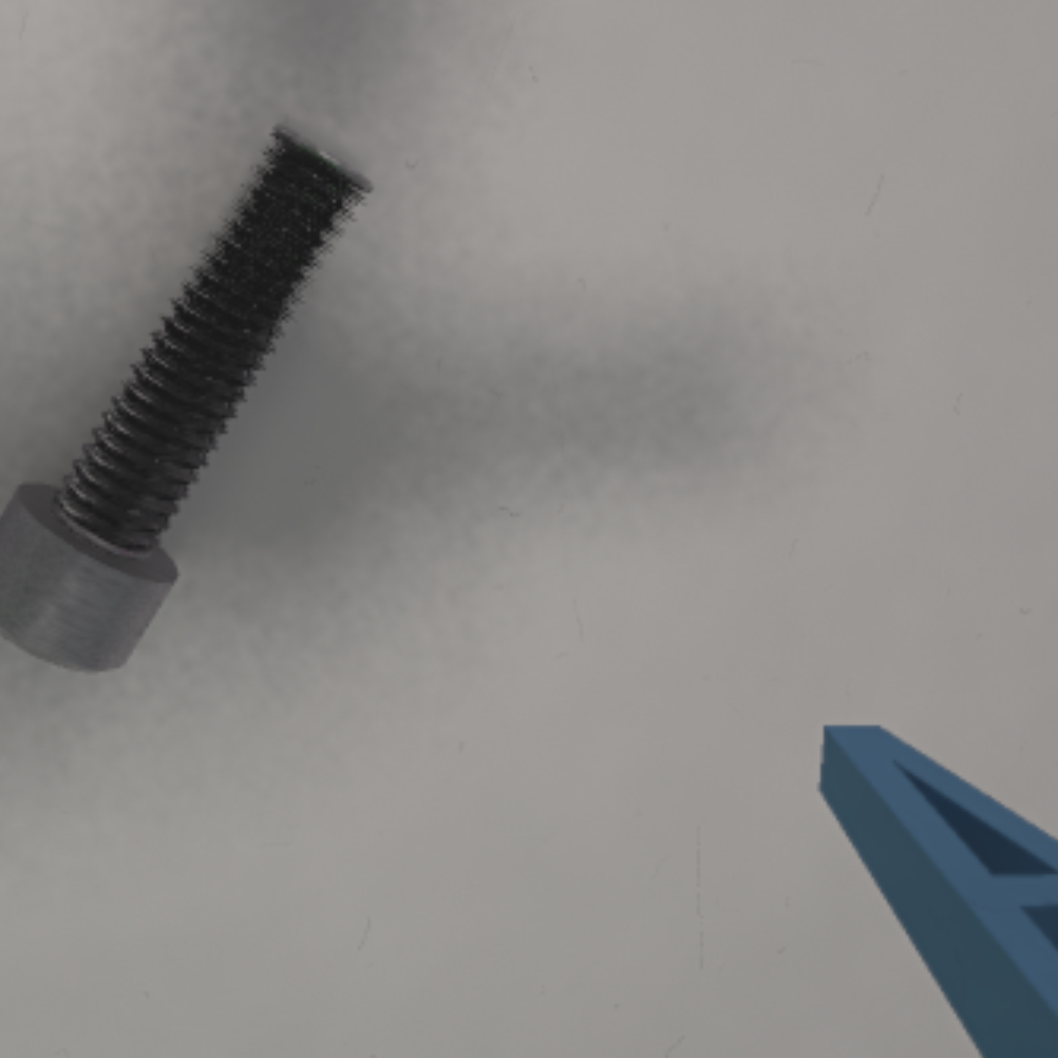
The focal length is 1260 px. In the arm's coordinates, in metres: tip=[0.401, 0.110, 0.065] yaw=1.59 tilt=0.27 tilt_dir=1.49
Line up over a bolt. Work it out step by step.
Bolt: pixel (102, 530)
Going straight down, the gripper lands at: (132, 440)
Offset right in the picture ≈ -0.006 m
Offset up in the picture ≈ -0.014 m
Picture right, in the arm's axes = (cos(yaw), sin(yaw)) = (cos(1.59), sin(1.59)) = (-0.019, 1.000)
Picture up, in the arm's axes = (-sin(yaw), cos(yaw)) = (-1.000, -0.019)
Move = offset right × picture right + offset up × picture up = -0.006 × (-0.019, 1.000) + (-0.014) × (-1.000, -0.019) = (0.014, -0.006) m
Goal = tip + move = (0.401, 0.110) + (0.014, -0.006) = (0.415, 0.104) m
Length of the move = √(0.014² + (-0.006)²) = 0.015 m
Lined up before the move (within 0.02 m)? 0.015 < 0.02, so yes
